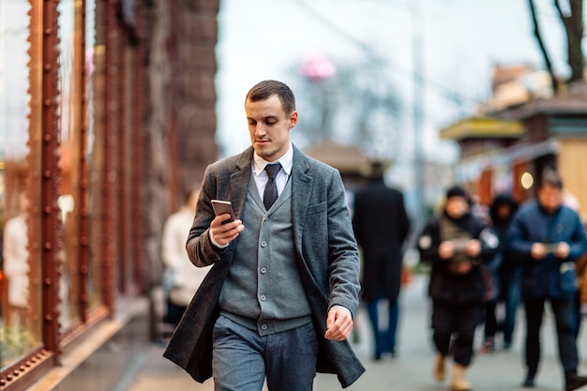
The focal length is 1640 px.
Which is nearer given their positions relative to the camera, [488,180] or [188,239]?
[188,239]

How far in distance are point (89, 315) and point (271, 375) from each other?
650 cm

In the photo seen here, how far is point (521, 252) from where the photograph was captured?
1415 cm

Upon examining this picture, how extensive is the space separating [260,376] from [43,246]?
364 cm

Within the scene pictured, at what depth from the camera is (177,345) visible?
7.29 meters

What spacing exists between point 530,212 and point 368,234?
3990 millimetres

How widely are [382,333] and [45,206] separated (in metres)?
7.93

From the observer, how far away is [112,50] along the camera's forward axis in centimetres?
1524

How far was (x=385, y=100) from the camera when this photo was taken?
246 ft

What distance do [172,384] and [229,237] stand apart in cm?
778

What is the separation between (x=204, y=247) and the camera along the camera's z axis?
6.85m

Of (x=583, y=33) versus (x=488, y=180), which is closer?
(x=583, y=33)

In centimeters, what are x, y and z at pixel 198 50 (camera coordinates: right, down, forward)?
(-169, -258, 2908)

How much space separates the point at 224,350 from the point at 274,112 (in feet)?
3.41

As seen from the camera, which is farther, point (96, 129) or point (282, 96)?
point (96, 129)

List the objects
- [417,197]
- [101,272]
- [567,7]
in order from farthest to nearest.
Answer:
[417,197]
[101,272]
[567,7]

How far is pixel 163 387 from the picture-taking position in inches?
551

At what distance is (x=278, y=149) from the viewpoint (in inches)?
278

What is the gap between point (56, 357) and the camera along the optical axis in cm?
1050

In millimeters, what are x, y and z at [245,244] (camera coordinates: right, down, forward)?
(-209, 211, 7081)

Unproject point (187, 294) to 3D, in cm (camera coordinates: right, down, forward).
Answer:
(-101, 95, 1558)

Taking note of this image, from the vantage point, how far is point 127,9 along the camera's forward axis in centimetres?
1665

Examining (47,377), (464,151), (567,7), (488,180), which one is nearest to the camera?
(47,377)
